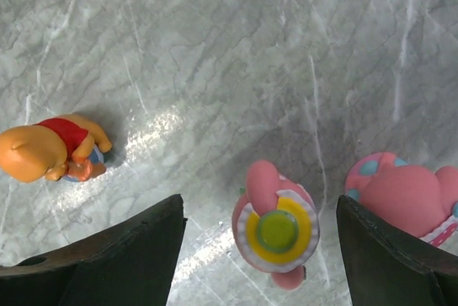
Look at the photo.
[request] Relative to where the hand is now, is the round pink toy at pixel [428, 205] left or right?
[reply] Right
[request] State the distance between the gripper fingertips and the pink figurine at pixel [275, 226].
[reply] 0.8 inches
